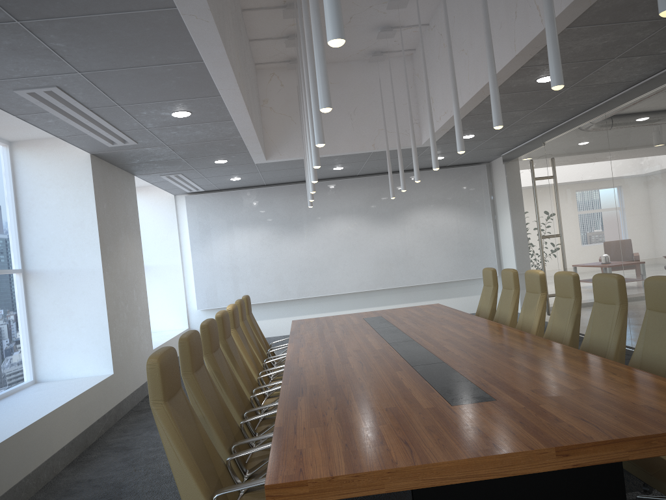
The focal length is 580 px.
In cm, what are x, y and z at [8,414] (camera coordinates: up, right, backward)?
(-164, -325, -576)

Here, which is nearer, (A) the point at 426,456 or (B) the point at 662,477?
(A) the point at 426,456

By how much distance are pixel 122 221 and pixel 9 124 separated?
229 cm

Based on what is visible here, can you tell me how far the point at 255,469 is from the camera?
3.74 metres

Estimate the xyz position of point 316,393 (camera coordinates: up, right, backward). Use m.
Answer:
(-0.98, -0.11, -3.96)

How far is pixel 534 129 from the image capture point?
939 centimetres

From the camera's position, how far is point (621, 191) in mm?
7752

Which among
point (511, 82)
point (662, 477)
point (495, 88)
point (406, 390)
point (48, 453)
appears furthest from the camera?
point (511, 82)

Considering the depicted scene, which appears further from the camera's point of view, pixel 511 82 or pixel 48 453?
pixel 511 82

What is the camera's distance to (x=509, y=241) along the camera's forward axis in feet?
40.0

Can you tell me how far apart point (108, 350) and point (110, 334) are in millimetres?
212

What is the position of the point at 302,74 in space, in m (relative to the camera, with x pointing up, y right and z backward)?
(1.89, -0.33, -6.21)

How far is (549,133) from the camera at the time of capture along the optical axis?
31.6ft

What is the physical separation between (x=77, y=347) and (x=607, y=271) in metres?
7.40

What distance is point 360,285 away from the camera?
41.1 feet

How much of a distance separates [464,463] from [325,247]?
1011cm

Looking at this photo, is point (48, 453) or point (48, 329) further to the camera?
point (48, 329)

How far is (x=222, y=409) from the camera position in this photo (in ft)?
13.7

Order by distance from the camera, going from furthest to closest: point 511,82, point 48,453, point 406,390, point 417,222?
point 417,222, point 511,82, point 48,453, point 406,390

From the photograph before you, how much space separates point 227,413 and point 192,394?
51cm

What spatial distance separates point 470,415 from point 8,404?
538 cm

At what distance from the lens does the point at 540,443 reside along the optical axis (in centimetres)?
256

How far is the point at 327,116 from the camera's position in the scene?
9544mm
